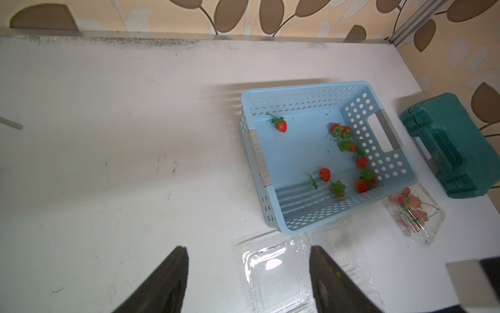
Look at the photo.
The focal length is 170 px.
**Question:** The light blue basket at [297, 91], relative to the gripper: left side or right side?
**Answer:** From what I can see, right.

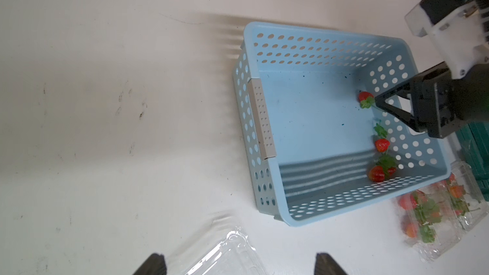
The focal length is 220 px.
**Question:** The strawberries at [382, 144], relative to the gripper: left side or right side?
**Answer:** From what I can see, right.

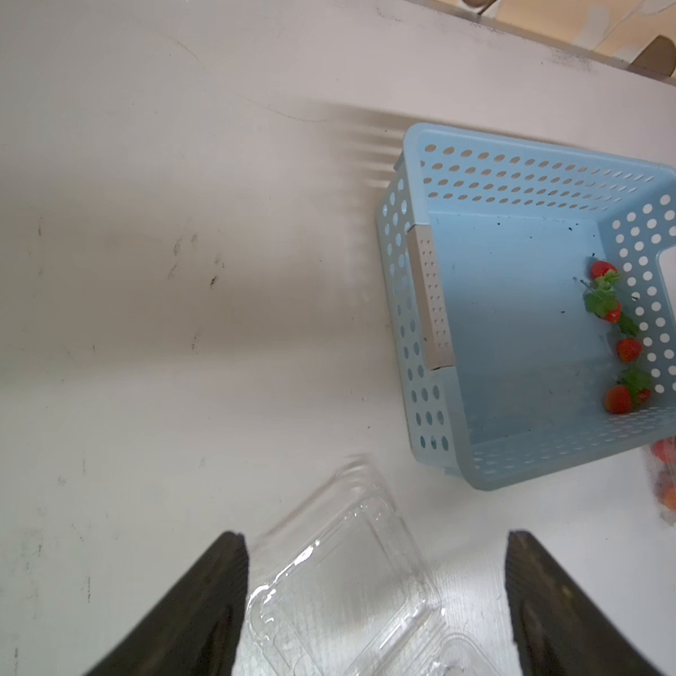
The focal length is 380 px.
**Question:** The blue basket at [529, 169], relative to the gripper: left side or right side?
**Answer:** From what I can see, right.

